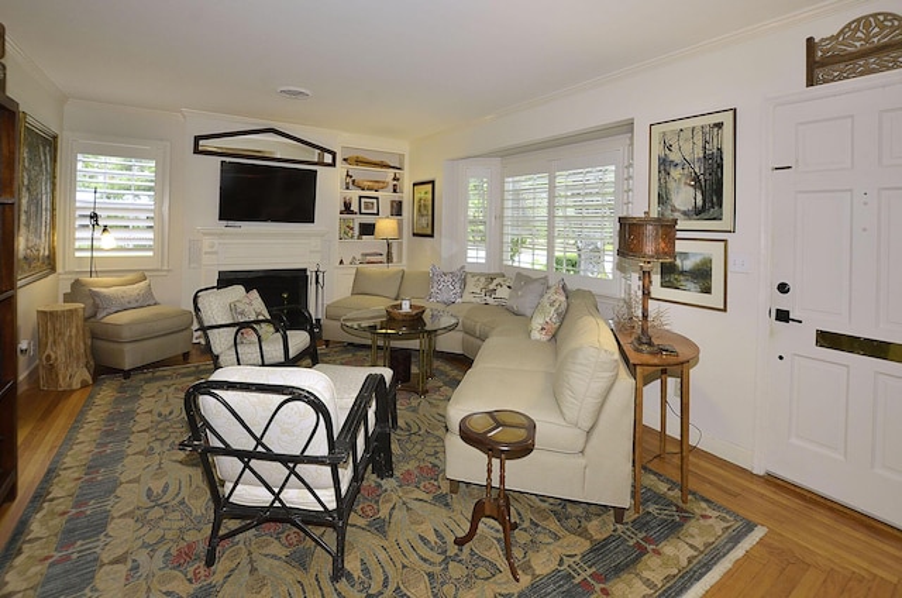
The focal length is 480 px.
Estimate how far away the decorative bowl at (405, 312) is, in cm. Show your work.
Edges: (385, 314), (425, 307)
True span ≈ 37.7 cm
Span in pixels = √((425 − 385)² + (314 − 307)²) = 41 px
Depth = focal length × true span ÷ span in pixels = 480 × 37.7 ÷ 41 = 441.4 cm
